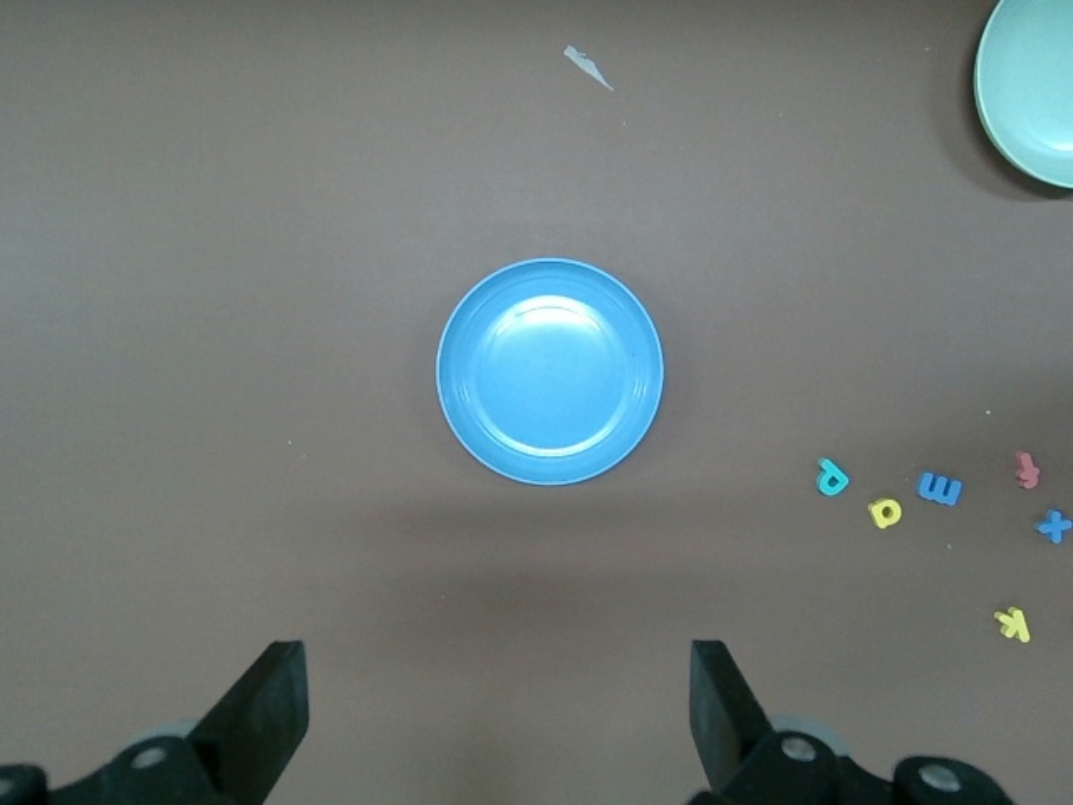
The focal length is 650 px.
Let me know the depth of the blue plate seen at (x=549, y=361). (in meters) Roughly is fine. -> around 0.58 meters
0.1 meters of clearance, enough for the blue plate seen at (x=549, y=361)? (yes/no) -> no
